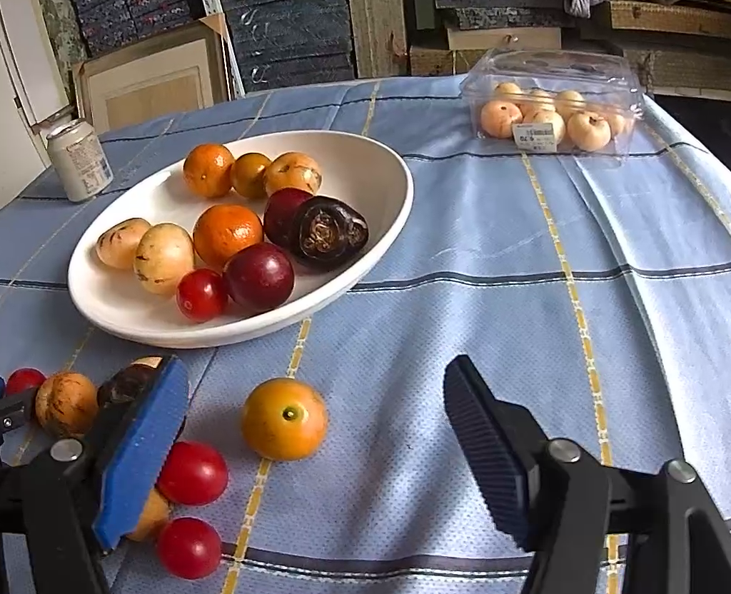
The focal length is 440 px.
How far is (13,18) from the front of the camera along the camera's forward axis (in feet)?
2.942

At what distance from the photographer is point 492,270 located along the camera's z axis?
0.869 ft

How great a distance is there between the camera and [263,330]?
215mm

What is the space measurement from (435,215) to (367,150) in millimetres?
81

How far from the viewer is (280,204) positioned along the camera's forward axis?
27.5 centimetres

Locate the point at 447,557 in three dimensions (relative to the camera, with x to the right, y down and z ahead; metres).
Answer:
(0.034, 0.103, 0.149)

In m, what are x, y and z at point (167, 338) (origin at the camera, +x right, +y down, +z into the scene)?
(-0.098, 0.023, 0.203)

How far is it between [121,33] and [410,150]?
1487 mm

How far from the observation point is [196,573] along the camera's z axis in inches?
5.46

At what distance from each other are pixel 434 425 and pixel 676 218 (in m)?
0.250

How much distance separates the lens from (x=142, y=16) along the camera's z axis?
116.7 cm

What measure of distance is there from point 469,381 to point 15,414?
22.8 centimetres

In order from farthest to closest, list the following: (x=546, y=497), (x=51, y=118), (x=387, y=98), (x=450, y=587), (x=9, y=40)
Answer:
(x=51, y=118) > (x=9, y=40) > (x=387, y=98) > (x=450, y=587) > (x=546, y=497)

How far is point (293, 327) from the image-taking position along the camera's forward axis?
0.252 metres

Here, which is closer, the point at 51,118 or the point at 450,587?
the point at 450,587

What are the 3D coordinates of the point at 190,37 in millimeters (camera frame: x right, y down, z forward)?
(-536, -809, 1119)

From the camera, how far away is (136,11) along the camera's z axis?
1156 mm

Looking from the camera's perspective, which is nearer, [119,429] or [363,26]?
[119,429]

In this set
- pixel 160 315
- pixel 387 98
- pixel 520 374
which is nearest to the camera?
pixel 520 374

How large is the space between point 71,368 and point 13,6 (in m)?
1.562

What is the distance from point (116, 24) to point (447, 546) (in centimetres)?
177.2

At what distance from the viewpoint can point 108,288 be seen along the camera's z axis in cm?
27.4

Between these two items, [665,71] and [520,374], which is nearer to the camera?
[520,374]
